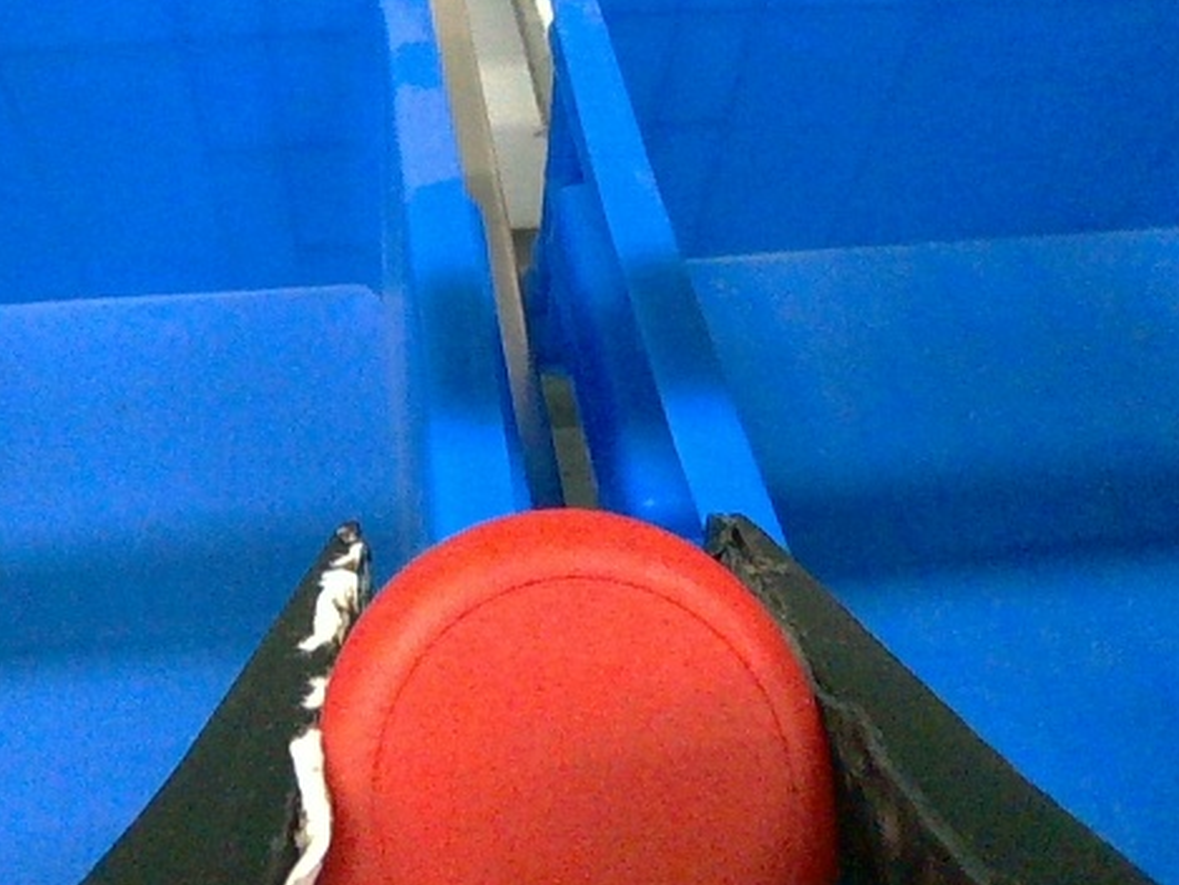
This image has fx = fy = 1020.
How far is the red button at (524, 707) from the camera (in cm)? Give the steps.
Real size ≈ 3.4 cm
Opposite edges: (325, 707), (818, 707)
Size in the image = 818 - 325 = 493 px
Distance from the camera = focal length × real size / size in the image = 1020 × 3.4 / 493 = 7.0 cm
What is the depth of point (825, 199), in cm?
42.9
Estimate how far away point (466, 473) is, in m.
0.20
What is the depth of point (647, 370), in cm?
21.8
